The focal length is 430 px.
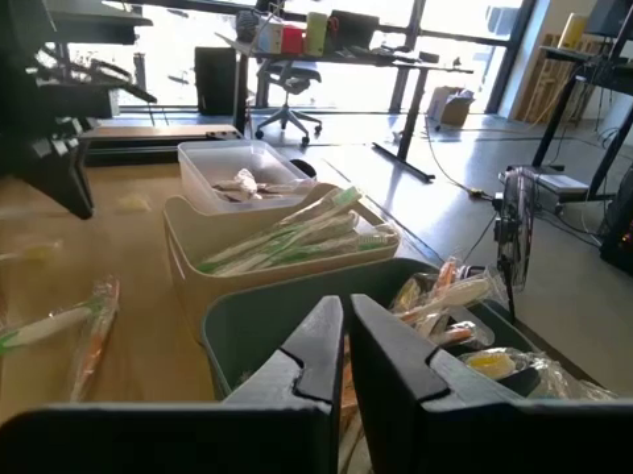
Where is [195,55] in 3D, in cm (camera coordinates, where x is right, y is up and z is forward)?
(-91.9, 137.8, 322.3)

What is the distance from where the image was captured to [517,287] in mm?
1824

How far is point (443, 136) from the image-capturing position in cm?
410.4

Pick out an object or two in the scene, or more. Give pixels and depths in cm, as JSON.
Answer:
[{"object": "beige bin", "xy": [277, 250], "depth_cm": 40.6}, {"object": "grey bin", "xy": [264, 331], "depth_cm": 31.5}]

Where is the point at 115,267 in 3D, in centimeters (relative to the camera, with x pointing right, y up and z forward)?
(-20.1, -3.1, 42.2)

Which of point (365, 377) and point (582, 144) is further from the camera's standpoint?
point (582, 144)

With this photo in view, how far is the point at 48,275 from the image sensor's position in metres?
0.394

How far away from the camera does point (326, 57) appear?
7.552 ft

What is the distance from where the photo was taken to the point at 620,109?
4497mm

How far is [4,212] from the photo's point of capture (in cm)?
47.3

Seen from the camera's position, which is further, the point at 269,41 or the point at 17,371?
the point at 269,41

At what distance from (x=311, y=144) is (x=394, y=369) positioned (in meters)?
3.419

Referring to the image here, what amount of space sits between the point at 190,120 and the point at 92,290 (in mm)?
3244

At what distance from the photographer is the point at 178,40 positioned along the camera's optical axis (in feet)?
11.101

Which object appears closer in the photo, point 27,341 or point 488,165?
point 27,341

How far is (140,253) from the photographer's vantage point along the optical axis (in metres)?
0.448

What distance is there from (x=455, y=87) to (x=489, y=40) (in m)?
0.760

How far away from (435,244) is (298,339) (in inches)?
89.82
